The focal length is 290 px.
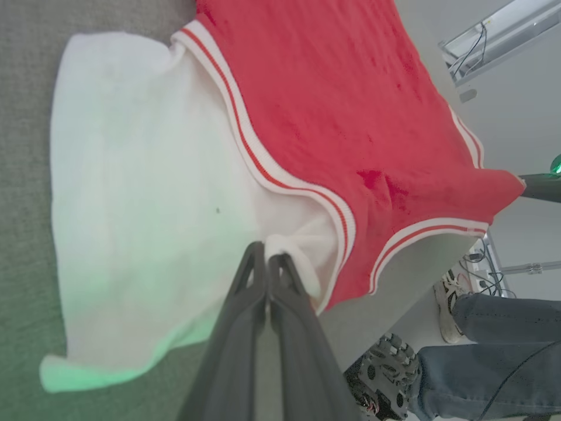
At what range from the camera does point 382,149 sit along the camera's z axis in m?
0.214

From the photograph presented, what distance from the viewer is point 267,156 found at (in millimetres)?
152

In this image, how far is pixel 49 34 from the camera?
10.7 centimetres

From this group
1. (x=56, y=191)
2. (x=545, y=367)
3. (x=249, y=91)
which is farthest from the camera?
(x=545, y=367)

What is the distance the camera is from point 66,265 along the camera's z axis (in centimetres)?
10.4

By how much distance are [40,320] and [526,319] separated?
1.088 meters

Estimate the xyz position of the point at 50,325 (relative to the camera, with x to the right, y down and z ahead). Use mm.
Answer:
(-83, 42, 100)

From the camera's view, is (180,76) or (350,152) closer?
(180,76)

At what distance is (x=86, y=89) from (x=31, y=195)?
0.047m

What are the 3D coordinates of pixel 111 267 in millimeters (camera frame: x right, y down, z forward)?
(-67, 23, 112)

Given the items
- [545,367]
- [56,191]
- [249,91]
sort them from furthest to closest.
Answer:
[545,367] → [249,91] → [56,191]

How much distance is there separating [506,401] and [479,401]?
5.0cm

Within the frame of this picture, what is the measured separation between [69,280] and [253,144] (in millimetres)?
100

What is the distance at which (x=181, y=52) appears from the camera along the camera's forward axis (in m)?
0.138

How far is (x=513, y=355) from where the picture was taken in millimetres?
582

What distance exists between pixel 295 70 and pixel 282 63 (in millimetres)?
11

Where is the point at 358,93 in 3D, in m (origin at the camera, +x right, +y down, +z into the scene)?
(0.062, -0.094, 0.228)

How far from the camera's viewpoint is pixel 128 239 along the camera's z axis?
114mm

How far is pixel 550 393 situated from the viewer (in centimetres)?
49.2

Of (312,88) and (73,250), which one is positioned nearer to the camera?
(73,250)

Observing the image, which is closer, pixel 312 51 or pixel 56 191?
pixel 56 191

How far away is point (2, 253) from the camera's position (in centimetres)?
9.3

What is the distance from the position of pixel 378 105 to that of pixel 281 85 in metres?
0.106
